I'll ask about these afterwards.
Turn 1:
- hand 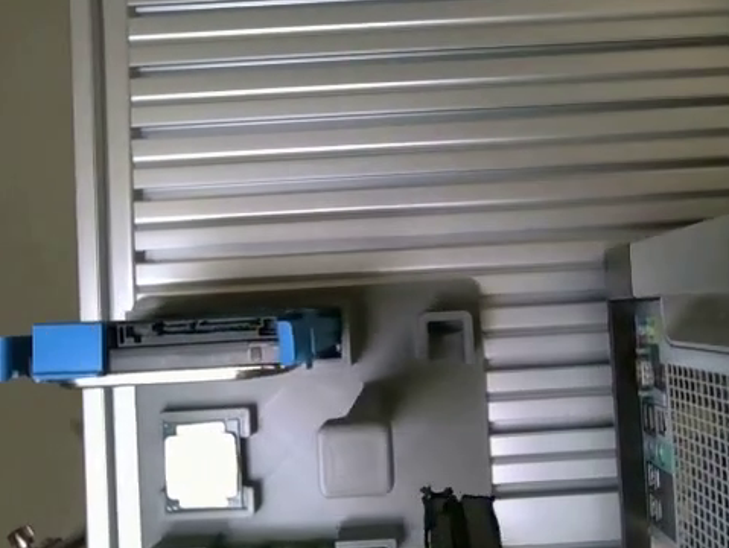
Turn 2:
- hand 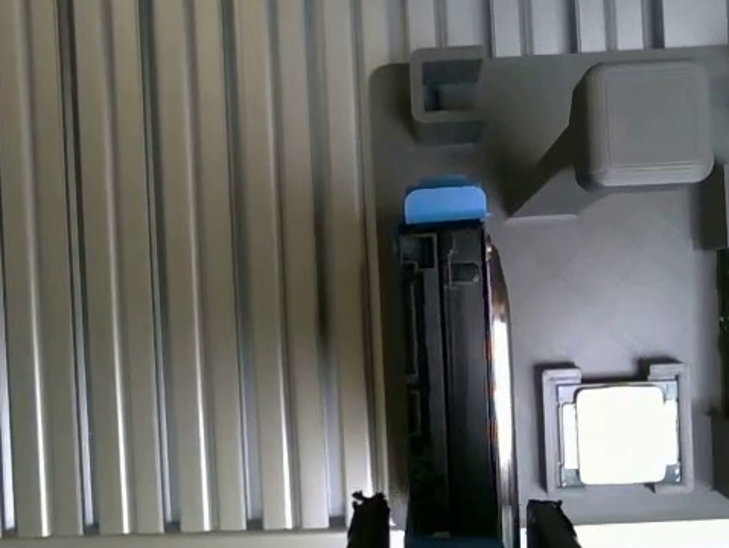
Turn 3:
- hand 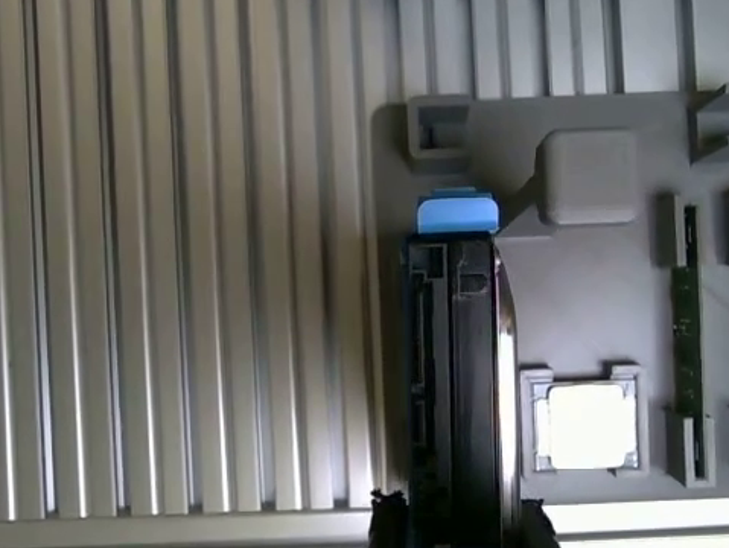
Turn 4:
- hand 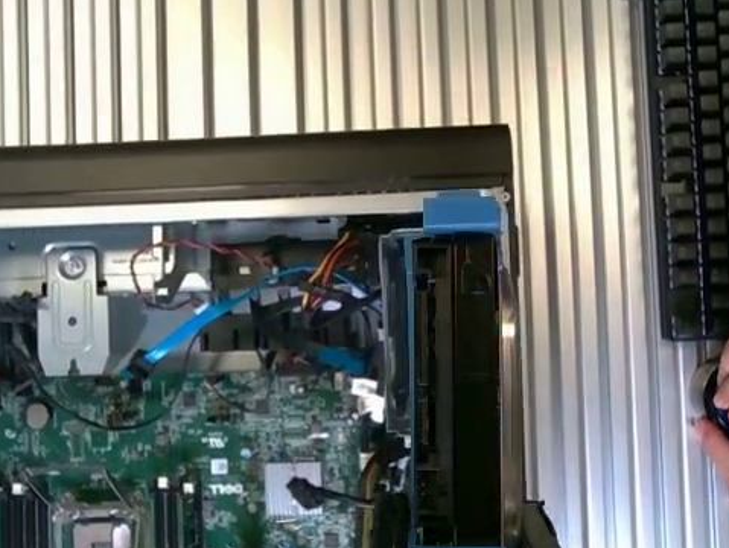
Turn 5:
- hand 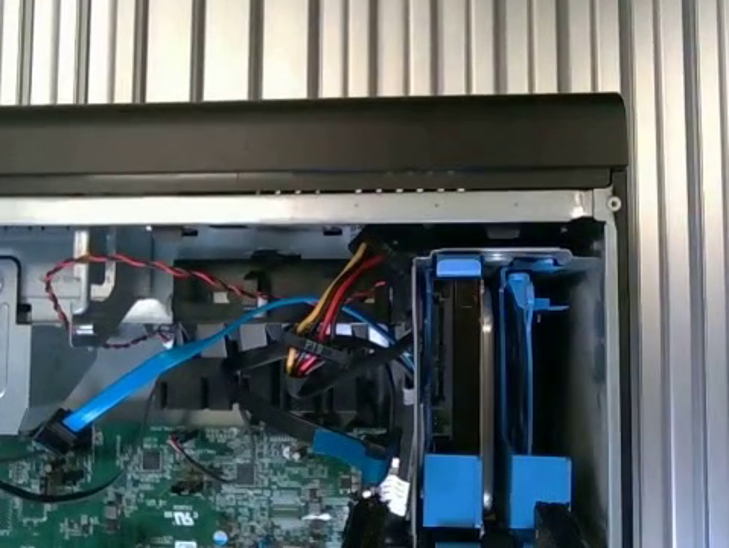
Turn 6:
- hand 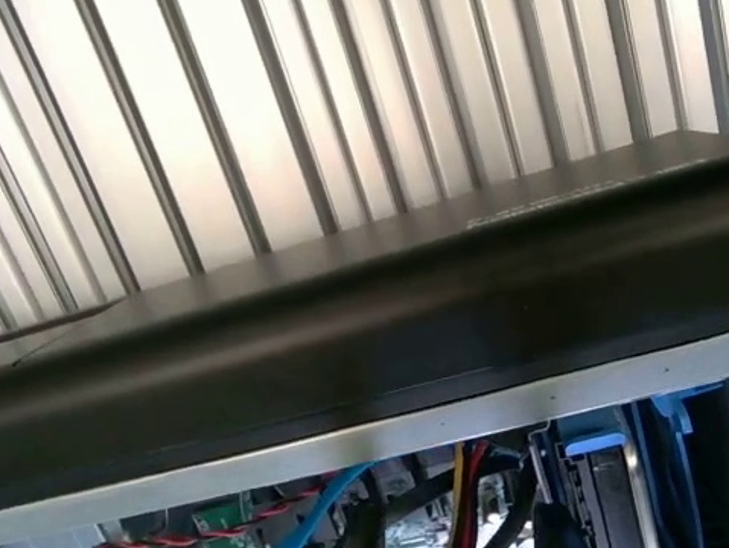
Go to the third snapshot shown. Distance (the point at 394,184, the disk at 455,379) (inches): 8.2
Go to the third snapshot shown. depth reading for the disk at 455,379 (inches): 4.8
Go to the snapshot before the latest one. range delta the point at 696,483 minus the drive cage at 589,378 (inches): 4.9
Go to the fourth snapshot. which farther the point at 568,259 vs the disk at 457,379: point at 568,259
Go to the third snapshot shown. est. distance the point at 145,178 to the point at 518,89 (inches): 8.2
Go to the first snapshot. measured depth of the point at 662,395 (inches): 12.1
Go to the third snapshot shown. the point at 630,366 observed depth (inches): 11.5
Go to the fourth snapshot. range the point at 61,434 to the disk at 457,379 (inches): 18.4
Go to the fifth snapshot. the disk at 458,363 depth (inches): 8.8
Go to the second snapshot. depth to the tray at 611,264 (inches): 10.3
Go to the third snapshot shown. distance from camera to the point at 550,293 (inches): 12.0
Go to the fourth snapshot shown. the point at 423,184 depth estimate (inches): 13.0
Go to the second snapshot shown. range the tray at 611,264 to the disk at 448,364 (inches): 6.6
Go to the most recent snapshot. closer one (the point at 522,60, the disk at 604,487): disk at 604,487
